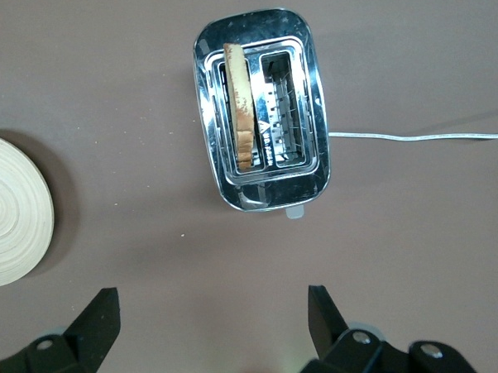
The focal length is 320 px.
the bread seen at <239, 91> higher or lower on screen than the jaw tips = higher
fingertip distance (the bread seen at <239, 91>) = 21.5 centimetres
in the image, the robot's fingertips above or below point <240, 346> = above
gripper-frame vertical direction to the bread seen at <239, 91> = up
